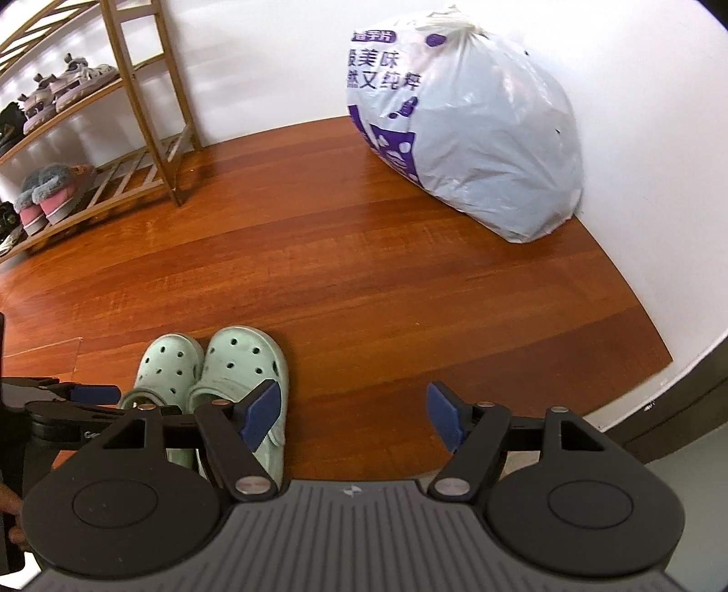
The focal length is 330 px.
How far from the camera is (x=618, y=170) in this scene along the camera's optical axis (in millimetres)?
313

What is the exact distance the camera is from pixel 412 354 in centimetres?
32.7

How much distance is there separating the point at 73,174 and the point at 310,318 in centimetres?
63.5

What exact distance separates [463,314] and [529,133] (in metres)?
0.223

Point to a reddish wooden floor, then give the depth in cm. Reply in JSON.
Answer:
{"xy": [364, 255], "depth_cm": 41.4}

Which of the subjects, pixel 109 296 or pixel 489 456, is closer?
pixel 489 456

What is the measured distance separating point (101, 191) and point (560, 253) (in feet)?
2.714

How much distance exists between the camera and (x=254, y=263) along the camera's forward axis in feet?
1.380

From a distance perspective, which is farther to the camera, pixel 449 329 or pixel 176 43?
pixel 176 43

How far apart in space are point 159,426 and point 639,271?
509 mm

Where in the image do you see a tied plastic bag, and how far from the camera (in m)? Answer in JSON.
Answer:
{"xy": [473, 136], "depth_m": 0.328}

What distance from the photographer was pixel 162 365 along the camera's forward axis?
28.7 cm

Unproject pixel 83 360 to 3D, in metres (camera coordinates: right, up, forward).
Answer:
(-0.361, -0.075, 0.346)

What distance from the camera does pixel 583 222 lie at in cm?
42.5

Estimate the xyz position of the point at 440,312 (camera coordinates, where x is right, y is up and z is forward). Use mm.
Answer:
(96, -8, 355)

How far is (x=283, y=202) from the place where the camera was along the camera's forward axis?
49.4 centimetres

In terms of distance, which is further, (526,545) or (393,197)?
(393,197)

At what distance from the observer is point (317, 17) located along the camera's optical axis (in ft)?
1.618

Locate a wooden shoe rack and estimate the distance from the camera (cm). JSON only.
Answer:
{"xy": [138, 104], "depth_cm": 36.6}

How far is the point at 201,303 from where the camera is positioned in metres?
0.387
